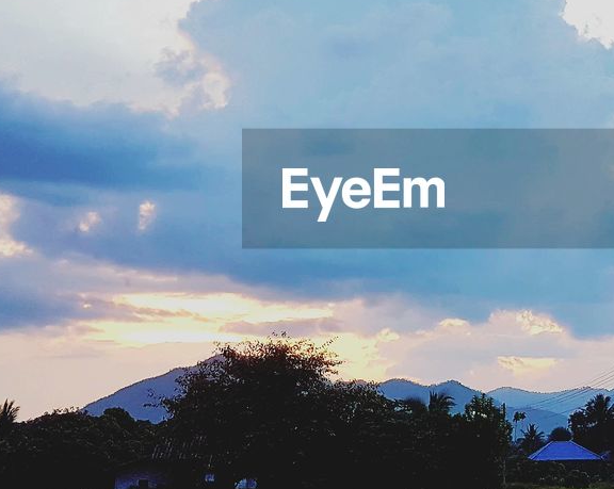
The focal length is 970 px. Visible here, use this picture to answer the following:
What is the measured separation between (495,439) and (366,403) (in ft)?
21.3

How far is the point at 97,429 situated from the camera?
4406 centimetres

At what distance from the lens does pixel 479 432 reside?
129 feet

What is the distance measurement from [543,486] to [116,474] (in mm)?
24960

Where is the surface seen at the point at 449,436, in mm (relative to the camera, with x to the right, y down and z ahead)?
(5796, 7766, 39085)

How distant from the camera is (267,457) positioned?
114ft

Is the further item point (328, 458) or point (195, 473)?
point (195, 473)

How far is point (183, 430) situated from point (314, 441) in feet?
15.4

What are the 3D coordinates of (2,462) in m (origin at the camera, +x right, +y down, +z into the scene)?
(-11.80, 8.59, 40.92)

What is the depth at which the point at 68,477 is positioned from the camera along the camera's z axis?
42.1m

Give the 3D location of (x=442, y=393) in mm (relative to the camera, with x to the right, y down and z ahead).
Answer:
(6087, 6652, 42932)

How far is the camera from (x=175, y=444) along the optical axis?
1477 inches

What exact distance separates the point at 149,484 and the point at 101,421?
151 inches

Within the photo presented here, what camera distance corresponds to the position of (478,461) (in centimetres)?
3898

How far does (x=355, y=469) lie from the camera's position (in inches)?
1427

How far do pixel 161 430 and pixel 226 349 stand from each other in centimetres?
458

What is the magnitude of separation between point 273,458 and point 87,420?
40.2 ft

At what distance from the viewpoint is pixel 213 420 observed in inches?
1384

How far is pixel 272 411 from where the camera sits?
35183mm
